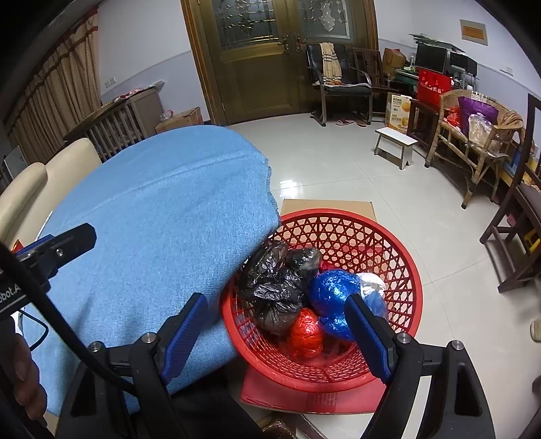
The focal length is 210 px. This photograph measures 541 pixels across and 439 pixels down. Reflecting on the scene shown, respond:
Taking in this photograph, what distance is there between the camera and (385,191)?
116.5cm

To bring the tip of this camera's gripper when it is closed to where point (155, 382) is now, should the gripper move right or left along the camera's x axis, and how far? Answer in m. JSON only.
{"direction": "left", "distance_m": 0.039}

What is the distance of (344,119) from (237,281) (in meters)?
2.431

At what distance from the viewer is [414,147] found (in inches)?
59.79

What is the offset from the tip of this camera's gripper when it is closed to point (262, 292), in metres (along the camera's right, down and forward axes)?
(-0.013, 0.025, 0.099)

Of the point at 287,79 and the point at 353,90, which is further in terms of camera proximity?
the point at 287,79

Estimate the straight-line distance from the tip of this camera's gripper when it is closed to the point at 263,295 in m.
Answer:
0.102

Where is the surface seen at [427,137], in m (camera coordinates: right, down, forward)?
(1.313, -0.860, 1.262)

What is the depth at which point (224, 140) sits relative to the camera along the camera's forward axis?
1.389ft

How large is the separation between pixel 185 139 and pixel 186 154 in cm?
13.5

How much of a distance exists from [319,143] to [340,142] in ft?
0.634

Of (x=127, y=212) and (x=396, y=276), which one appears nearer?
(x=396, y=276)

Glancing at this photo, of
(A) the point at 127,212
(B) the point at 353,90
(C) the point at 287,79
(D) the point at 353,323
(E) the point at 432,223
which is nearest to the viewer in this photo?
(D) the point at 353,323

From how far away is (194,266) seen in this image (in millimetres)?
204

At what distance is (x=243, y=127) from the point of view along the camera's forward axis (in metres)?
2.218

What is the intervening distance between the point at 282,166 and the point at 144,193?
1.278 m

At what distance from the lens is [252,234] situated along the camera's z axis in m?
0.244

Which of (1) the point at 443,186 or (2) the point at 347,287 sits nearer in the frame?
(2) the point at 347,287

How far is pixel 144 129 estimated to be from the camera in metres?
1.618

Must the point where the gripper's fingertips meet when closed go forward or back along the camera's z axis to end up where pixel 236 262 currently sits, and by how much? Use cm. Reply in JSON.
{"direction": "forward", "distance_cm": 9.1}

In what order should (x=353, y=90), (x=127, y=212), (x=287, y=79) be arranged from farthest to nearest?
(x=287, y=79)
(x=353, y=90)
(x=127, y=212)

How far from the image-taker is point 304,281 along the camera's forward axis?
0.254 metres

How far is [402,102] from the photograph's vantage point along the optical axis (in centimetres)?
145.0

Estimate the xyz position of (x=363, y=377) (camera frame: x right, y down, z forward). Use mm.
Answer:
(85, 131, 151)

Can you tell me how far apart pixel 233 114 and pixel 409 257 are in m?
2.699

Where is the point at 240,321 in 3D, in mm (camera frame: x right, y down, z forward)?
(-39, 97, 227)

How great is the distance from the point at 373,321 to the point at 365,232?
0.227 metres
